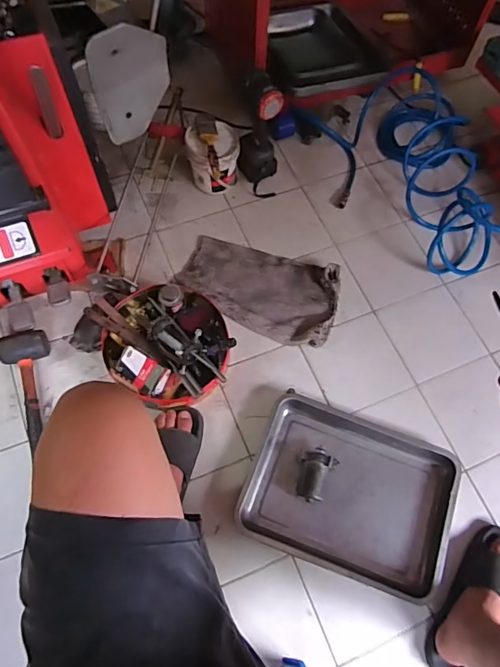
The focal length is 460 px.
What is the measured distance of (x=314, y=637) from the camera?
798mm

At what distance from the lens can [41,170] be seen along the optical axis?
90.7cm

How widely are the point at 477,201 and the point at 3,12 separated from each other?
986 mm

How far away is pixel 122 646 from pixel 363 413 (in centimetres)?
70.3

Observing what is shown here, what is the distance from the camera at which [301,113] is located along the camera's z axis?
125.5cm

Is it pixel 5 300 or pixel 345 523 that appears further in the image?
pixel 5 300

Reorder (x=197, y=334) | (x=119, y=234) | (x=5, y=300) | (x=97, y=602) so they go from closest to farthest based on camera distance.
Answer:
(x=97, y=602) → (x=197, y=334) → (x=5, y=300) → (x=119, y=234)

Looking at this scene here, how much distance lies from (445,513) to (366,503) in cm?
14.9

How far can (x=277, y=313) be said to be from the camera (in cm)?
103.8

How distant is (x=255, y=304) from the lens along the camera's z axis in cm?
104.8

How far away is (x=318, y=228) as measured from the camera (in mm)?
1162

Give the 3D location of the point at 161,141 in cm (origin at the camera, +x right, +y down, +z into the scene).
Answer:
(-21.1, -45.7, 112.5)

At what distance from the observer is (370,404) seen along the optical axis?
996mm

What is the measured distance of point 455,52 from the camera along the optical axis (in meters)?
1.329

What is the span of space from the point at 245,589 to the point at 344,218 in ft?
2.841

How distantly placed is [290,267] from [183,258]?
0.255 m

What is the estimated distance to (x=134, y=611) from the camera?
1.336 feet

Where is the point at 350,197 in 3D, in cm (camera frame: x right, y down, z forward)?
(25.8, -34.8, 119.8)

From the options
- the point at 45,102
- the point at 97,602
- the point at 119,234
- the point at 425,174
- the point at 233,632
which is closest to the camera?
the point at 97,602

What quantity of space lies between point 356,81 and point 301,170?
281 mm

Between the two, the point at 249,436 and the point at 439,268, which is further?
the point at 439,268

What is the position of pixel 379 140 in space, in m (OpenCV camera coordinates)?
(0.355, -0.528, 1.286)

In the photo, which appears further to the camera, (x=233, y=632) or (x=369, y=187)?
(x=369, y=187)
